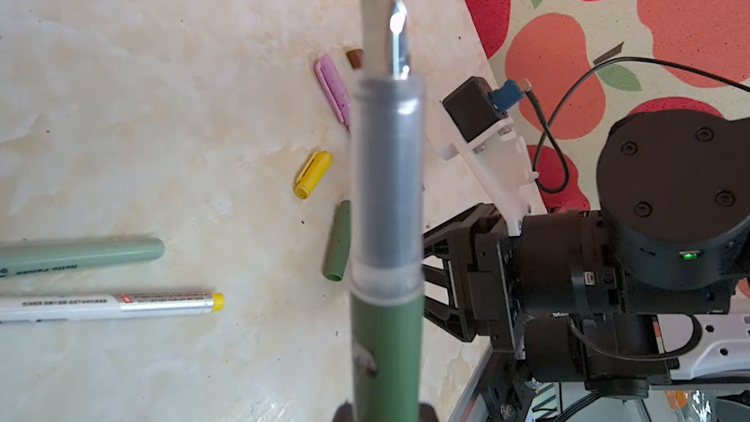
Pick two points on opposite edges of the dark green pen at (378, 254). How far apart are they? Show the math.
Actual size ≈ 1.1 cm
Edge pixels: (351, 254), (422, 254)
Apparent size = 422 - 351 = 71 px
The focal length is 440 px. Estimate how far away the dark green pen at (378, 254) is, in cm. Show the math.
Depth = focal length · actual size / apparent size = 440 · 1.1 / 71 = 6.8 cm
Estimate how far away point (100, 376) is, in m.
0.202
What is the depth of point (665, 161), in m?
0.183
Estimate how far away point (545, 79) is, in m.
0.709
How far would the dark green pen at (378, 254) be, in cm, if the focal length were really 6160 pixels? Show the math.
Depth = focal length · actual size / apparent size = 6160 · 1.1 / 71 = 95.4 cm
